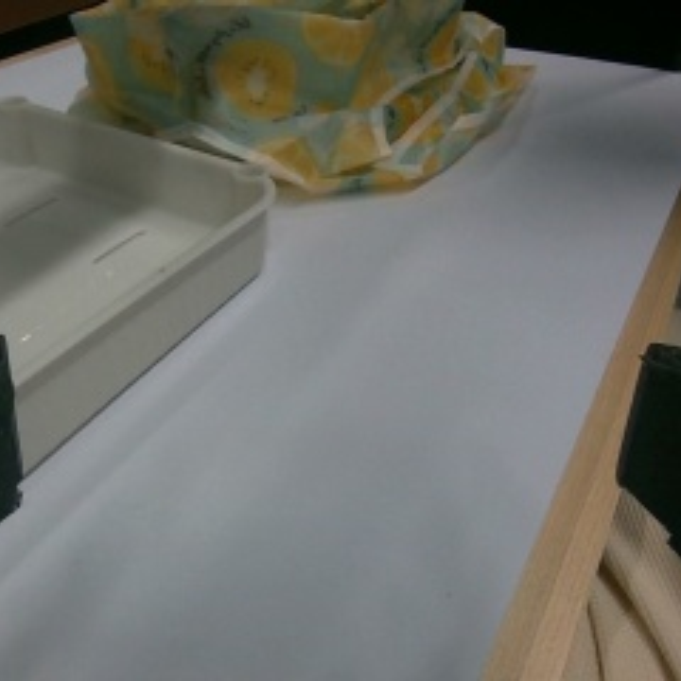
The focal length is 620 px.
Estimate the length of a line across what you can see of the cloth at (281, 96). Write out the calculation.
True size ≈ 28.6 cm
Endpoints: (83, 96), (515, 96)
Size in the image = 515 − 83 = 432 px
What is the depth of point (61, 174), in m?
0.347
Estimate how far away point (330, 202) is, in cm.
33.2
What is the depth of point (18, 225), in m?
0.312
